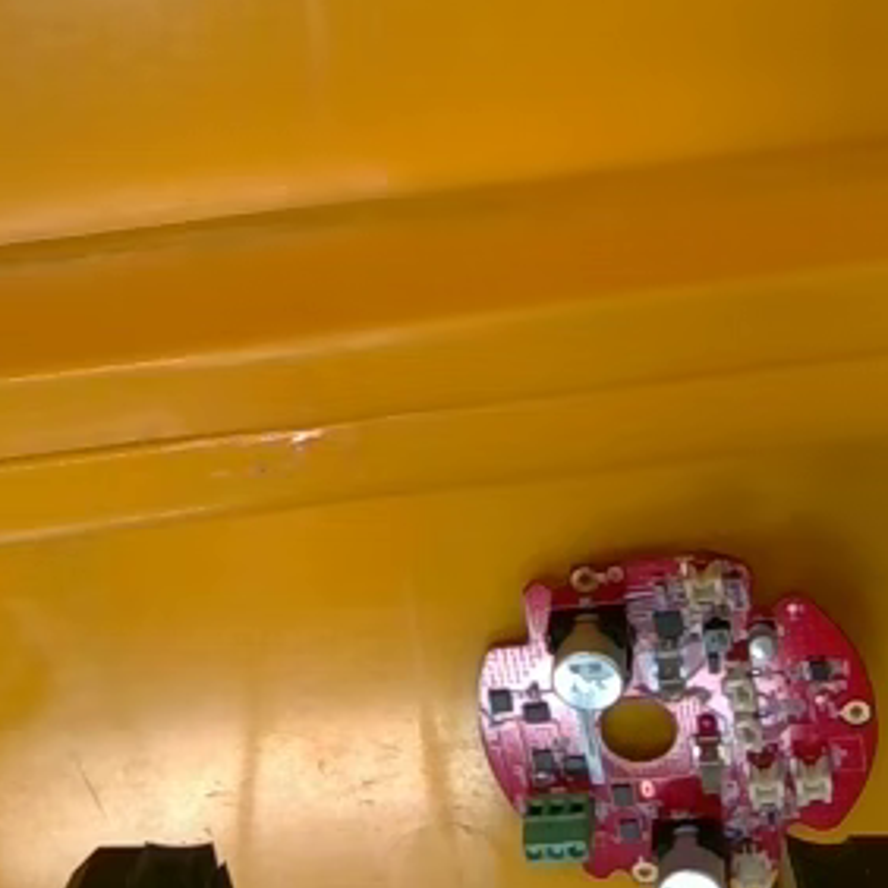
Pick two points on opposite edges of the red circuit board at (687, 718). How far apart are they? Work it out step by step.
Physical span ~ 9.0 cm
Edges: (484, 701), (876, 735)
Apparent span = sqrt((876 - 484)**2 + (735 - 701)**2) = 393 px
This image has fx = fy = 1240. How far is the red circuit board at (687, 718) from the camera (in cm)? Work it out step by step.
Depth = focal length * physical span / apparent span = 1240 * 9.0 / 393 = 28.4 cm
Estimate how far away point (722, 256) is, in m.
0.206
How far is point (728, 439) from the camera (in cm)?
20.4
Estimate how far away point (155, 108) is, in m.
0.246
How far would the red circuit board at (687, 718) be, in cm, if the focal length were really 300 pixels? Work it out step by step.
Depth = focal length * physical span / apparent span = 300 * 9.0 / 393 = 6.9 cm
